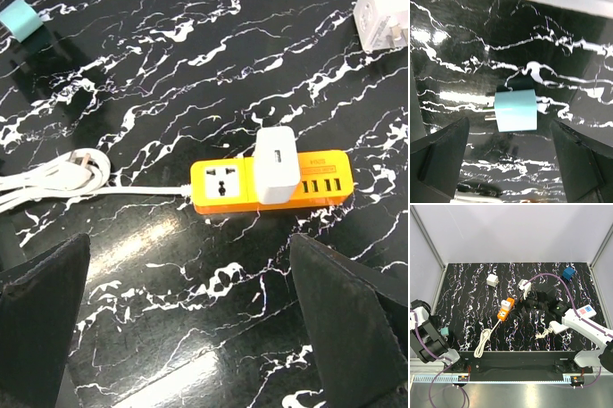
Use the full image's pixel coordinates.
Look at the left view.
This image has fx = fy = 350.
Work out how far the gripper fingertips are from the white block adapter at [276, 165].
16.8 centimetres
